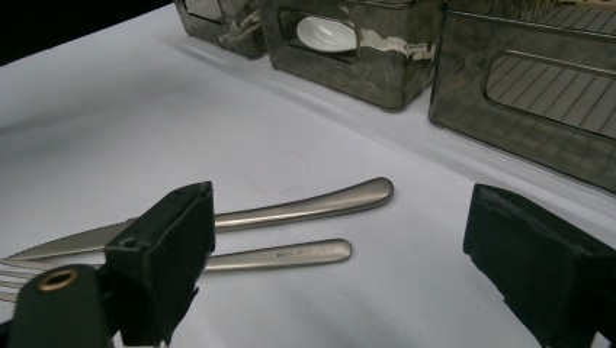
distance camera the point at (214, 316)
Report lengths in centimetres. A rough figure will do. Somewhere near 15 cm.
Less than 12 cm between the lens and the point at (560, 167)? No.
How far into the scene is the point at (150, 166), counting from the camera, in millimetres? Depth: 237 mm.
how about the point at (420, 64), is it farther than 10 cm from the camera Yes.
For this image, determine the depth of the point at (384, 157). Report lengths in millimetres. Looks like 204 mm.
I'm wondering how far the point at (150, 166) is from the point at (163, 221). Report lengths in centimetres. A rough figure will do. The distance is about 19 cm.
